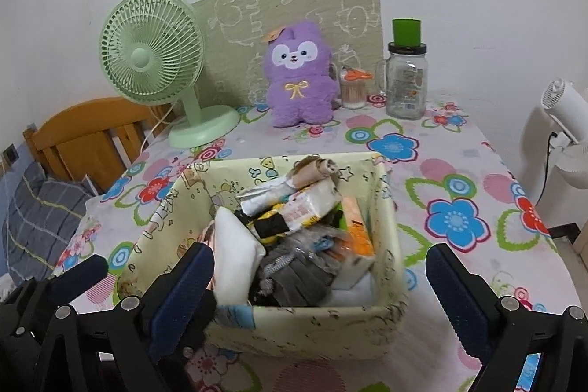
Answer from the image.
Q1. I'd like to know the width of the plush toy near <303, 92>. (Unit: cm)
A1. Maybe 12.3 centimeters.

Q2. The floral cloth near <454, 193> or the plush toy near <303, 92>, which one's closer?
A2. The floral cloth sits closer.

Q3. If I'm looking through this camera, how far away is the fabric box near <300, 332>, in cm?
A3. About 13.1 centimeters from the camera.

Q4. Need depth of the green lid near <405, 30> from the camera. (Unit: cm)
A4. Maybe 40.4 centimeters.

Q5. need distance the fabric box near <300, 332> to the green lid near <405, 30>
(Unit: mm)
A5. Somewhere around 455 millimeters.

